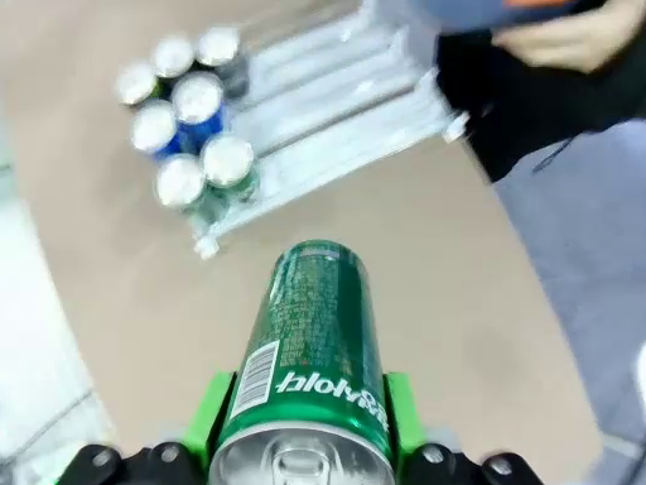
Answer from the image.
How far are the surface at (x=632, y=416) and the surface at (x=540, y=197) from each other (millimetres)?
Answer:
952 millimetres
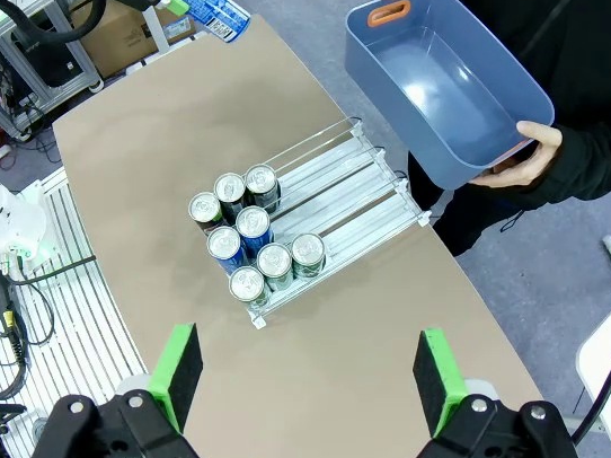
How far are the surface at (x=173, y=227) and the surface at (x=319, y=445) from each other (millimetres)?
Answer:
487 millimetres
